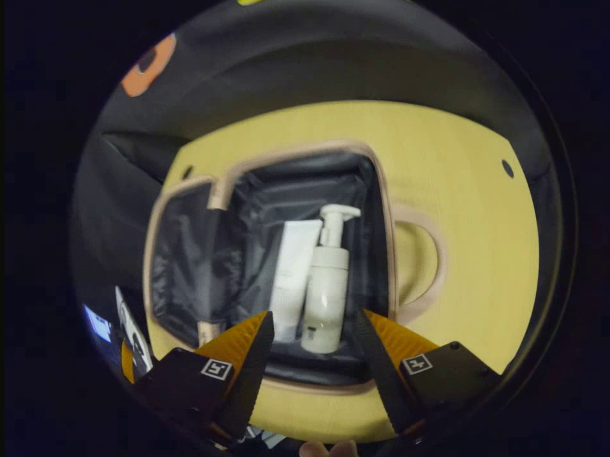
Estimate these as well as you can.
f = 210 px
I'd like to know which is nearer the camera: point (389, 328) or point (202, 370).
point (202, 370)
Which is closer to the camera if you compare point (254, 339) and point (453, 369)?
point (453, 369)
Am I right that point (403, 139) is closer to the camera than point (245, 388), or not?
No.
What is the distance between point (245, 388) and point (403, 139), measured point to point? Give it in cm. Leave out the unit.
47.2
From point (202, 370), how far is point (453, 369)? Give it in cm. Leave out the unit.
10.5
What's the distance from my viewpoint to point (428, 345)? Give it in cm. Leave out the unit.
8.0
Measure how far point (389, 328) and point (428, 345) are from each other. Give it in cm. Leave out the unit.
2.9
